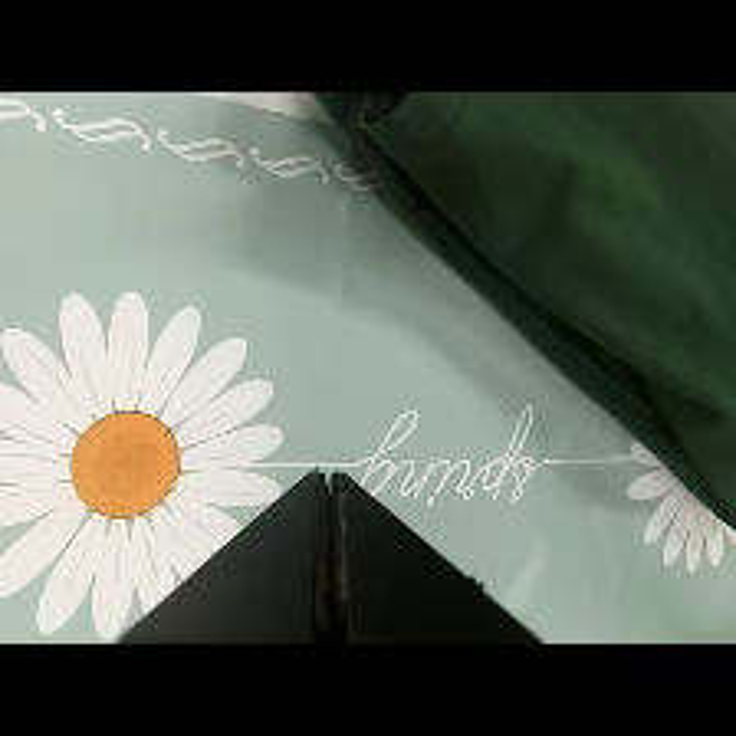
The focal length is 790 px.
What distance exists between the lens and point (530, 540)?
370 millimetres

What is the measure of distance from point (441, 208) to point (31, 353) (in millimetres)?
166

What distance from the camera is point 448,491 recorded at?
1.133 feet

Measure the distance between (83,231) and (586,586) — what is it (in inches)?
11.24

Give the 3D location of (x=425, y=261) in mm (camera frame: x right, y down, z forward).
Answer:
(35, -50, 333)

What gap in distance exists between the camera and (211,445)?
0.955ft

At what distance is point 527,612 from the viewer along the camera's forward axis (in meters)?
0.371

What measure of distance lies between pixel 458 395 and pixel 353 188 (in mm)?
100

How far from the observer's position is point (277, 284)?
0.987 ft

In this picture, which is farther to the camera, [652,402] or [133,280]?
[652,402]

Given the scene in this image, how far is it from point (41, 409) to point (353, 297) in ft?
0.412

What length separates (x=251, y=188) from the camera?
0.294 m

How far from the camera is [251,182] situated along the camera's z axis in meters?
0.294

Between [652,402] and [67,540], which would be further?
[652,402]

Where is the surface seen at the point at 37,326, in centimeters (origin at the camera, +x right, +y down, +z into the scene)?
(-10.0, -1.8, 26.0)

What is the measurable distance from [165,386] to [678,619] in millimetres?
310

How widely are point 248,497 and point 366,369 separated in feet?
0.231

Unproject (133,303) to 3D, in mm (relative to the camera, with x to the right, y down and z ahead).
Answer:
(-73, -27, 274)

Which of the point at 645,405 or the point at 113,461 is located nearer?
the point at 113,461

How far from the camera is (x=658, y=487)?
41.1 cm

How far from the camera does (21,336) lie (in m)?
0.258
